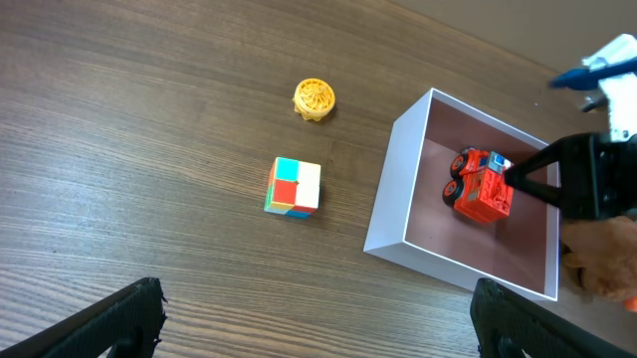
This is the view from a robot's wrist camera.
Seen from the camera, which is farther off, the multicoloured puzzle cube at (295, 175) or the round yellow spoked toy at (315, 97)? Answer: the round yellow spoked toy
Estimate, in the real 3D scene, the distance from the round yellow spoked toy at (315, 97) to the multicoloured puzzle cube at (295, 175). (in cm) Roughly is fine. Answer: approx. 12 centimeters
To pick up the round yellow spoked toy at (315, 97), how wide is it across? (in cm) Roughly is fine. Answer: approx. 5 centimeters
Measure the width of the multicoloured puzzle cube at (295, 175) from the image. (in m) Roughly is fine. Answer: approx. 0.05 meters
